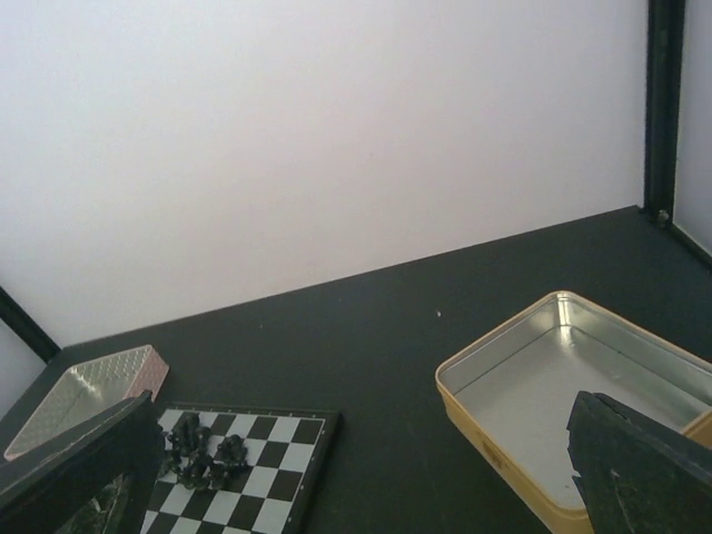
depth of the spot at pixel (x=642, y=517)
Roughly is fine. Use a full sentence. -> The range from the camera to the spot at pixel (x=642, y=517) is 8 centimetres.
Which is the more faraway one, the spot at pixel (x=699, y=176) or the spot at pixel (x=150, y=416)? Use a full sentence. -> Ranking the spot at pixel (x=699, y=176) and the spot at pixel (x=150, y=416) by depth, the farther comes out as the spot at pixel (x=699, y=176).
please estimate depth for the spot at pixel (x=353, y=145)
Roughly is fine. Use a full sentence. -> From the viewpoint of this photo, the spot at pixel (x=353, y=145) is 66 centimetres away.
Find the depth of the spot at pixel (x=312, y=250). Roughly is fine. Use a full sentence. -> The z-distance from the camera to the spot at pixel (x=312, y=250) is 77 centimetres.
Give the depth of the spot at pixel (x=335, y=279) relative to the camera. Roughly is fine. Use a full sentence. -> By my estimate, the spot at pixel (x=335, y=279) is 80 centimetres from the camera.
